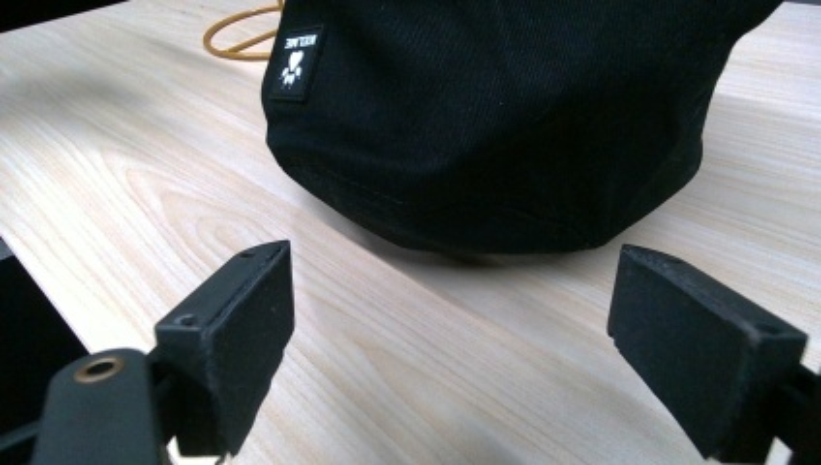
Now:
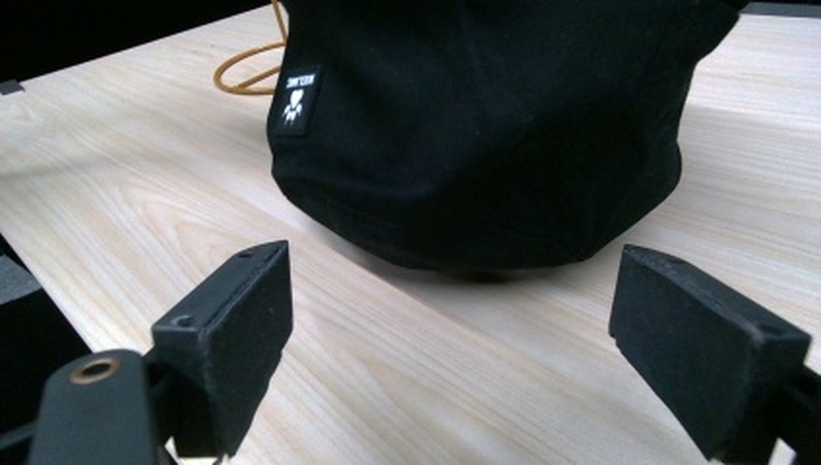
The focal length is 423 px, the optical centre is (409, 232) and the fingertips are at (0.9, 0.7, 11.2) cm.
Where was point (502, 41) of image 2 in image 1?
[533, 2]
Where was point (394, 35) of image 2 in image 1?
out of view
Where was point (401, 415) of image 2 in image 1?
[400, 404]
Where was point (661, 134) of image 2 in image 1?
[693, 115]
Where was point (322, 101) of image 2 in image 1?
[324, 64]
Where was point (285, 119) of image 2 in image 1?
[283, 82]
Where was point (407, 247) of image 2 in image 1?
[412, 226]
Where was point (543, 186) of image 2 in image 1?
[563, 167]
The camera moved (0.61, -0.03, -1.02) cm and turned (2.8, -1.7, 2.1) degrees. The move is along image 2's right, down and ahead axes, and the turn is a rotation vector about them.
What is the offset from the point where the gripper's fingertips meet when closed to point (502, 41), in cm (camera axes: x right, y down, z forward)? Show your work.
Match in image 1: (533, 2)
Lens distortion: small
Corrected for the turn = (533, 2) rotated by (-2.8, 1.7, -2.1) degrees = (535, 22)
Disparity in x = 535 - 502 = 33 px
Pixels from centre = 535 - 409 = 126 px
Depth = (focal length * move right - pixels from centre * move ahead) / disparity = (423 * 0.61 - 126 * (-1.02)) / 33 = (258.03 - (-128.52)) / 33 = 386.55 / 33 = 11.7 cm
Right of the camera = (x - centre x) * depth / focal length = (502 - 409) * 11.7 / 423 = 2.6 cm
Down from the camera = (y - centre y) * depth / focal length = (41 - 232) * 11.7 / 423 = -5.3 cm
From the fingertips = (right, down, depth) - fingertips = (2.6, -5.3, 11.7) - (0.9, 0.7, 11.2) = (1.7, -6.0, 0.5) cm
Between the fingers? no
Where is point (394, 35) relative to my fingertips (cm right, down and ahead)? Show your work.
Match in image 1: out of view, so can't triangulate
Estimated depth ≈ 14.3 cm
Right of the camera = (x - centre x) * depth / focal length = (394 - 409) * 14.3 / 423 = -0.5 cm
Down from the camera = (y - centre y) * depth / focal length = (35 - 232) * 14.3 / 423 = -6.7 cm
From the fingertips = (right, down, depth) - fingertips = (-0.5, -6.7, 14.3) - (0.9, 0.7, 11.2) = (-1.4, -7.4, 3.1) cm
Between the fingers? no
